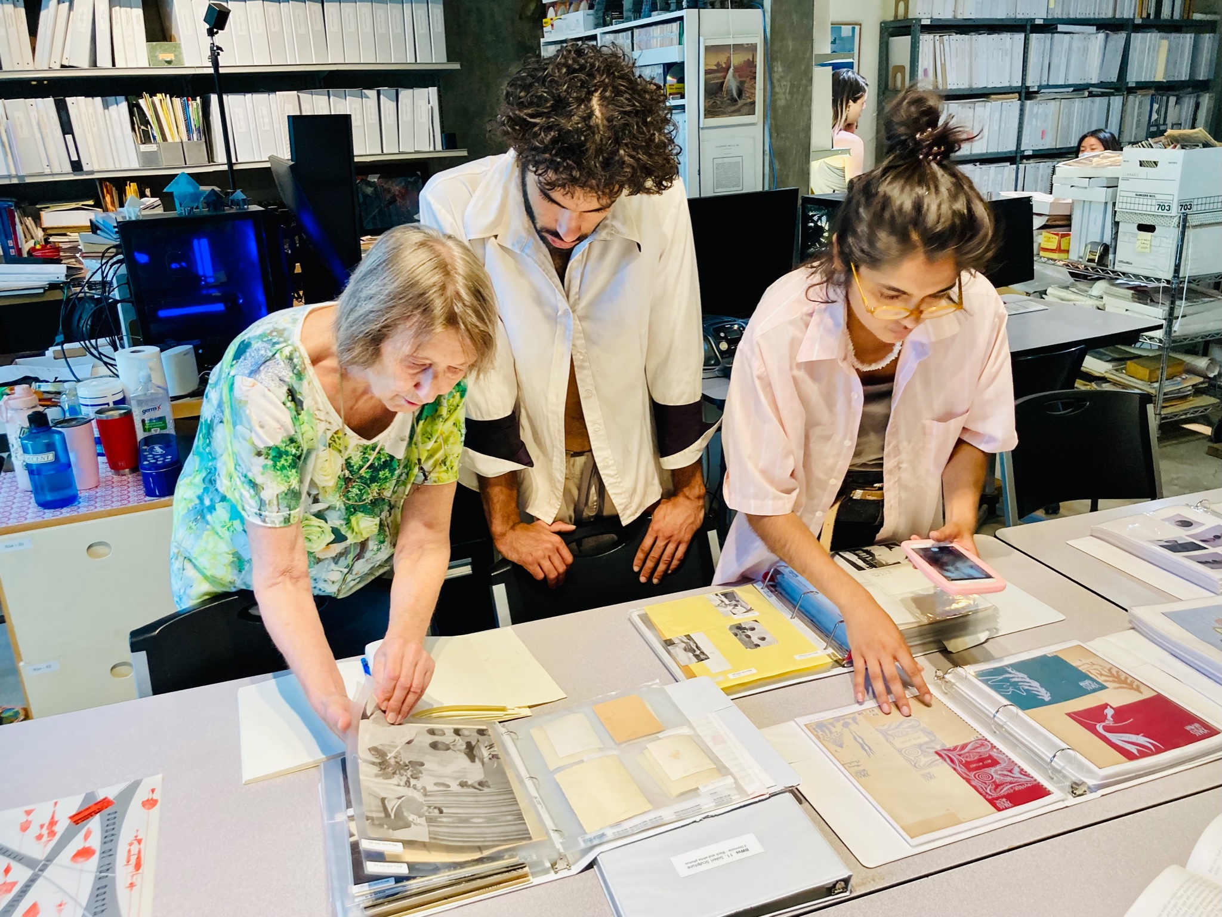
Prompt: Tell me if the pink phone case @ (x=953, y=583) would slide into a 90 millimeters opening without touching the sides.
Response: yes

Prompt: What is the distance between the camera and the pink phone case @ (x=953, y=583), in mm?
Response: 1811 millimeters

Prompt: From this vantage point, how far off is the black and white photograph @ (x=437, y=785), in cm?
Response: 154.9 centimeters

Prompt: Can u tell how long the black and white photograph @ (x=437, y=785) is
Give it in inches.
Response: 8.8 inches

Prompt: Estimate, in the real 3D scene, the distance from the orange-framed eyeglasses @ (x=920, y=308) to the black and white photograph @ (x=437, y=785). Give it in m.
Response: 0.950 meters

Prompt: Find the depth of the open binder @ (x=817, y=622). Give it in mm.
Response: 1918 millimeters

